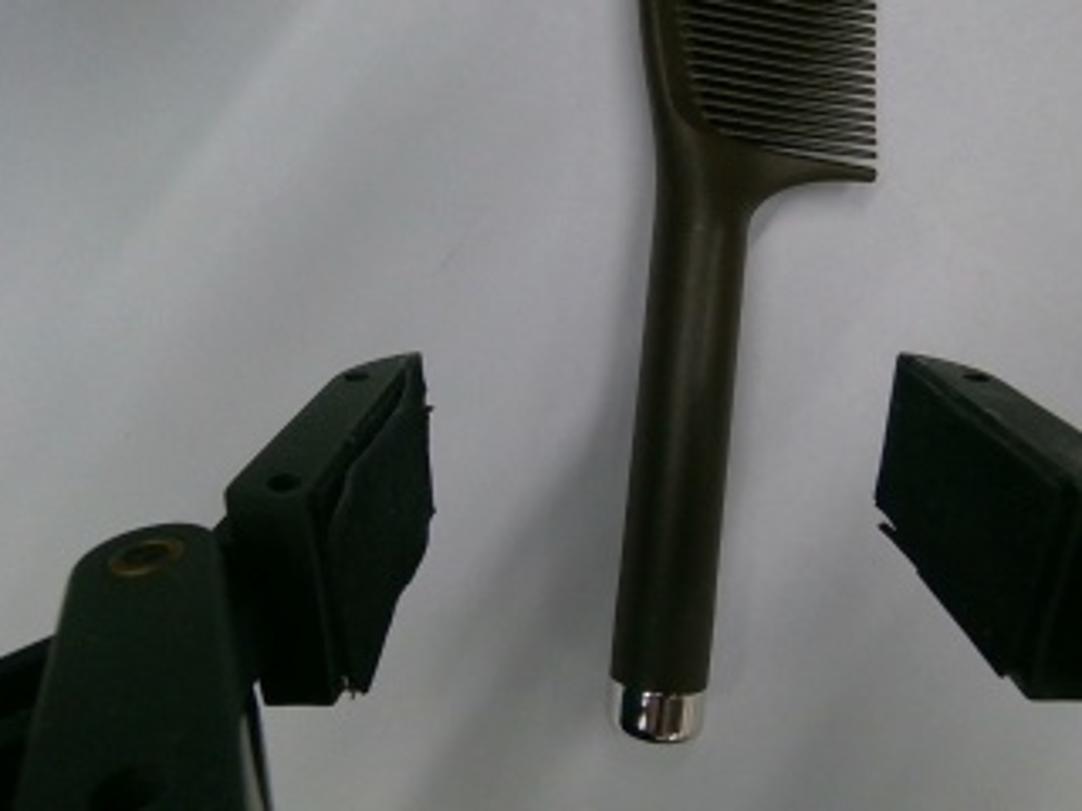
Ignoring horizontal offset, is the handle down or up from the teeth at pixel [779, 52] in the frame?
Options: down | up
Answer: down
Is the handle more than 0.03 meters wide?
Options: No | Yes
Answer: No
